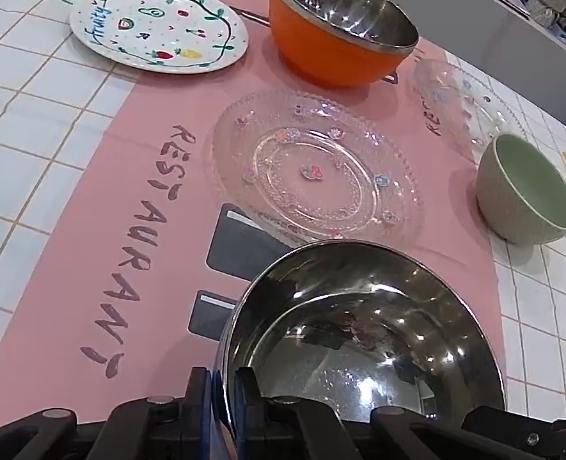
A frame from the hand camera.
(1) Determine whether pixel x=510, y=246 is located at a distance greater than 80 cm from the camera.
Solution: No
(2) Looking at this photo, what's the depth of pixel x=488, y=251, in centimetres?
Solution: 35.0 cm
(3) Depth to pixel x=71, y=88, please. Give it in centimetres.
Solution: 29.1 cm
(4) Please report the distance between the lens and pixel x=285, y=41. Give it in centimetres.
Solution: 35.7 cm
